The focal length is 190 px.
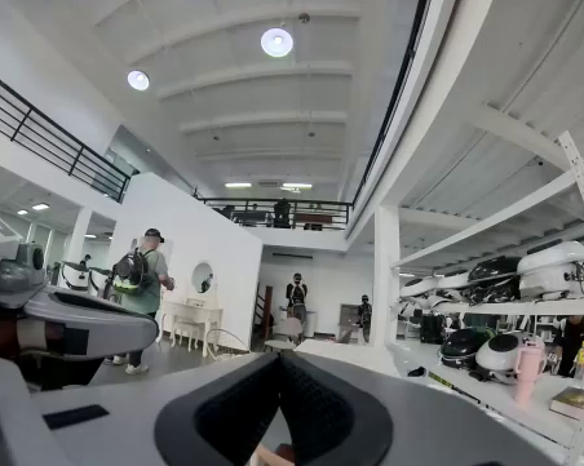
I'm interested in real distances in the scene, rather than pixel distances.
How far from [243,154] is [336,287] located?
219.22 inches

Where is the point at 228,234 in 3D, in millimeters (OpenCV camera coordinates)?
(-1169, 12, 3453)

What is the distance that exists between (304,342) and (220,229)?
8.804 ft

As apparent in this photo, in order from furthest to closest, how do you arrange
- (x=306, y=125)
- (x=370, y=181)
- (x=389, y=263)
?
1. (x=306, y=125)
2. (x=370, y=181)
3. (x=389, y=263)

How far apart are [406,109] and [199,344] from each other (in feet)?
13.348

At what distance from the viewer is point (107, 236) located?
3922 millimetres

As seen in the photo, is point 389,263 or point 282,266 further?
point 282,266

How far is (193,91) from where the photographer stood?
4.499 m

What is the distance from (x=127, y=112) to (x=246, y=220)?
4649mm

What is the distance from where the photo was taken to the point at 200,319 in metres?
2.670

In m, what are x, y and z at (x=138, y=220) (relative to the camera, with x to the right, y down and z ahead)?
(-3.432, -0.369, 3.690)

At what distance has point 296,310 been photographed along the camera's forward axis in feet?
13.024

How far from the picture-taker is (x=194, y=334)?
2696mm

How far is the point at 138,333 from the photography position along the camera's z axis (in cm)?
10.4

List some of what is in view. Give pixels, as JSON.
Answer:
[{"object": "person", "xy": [141, 300]}]

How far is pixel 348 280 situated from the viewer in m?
5.221

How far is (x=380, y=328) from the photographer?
74.15 inches

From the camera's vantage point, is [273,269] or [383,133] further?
[273,269]
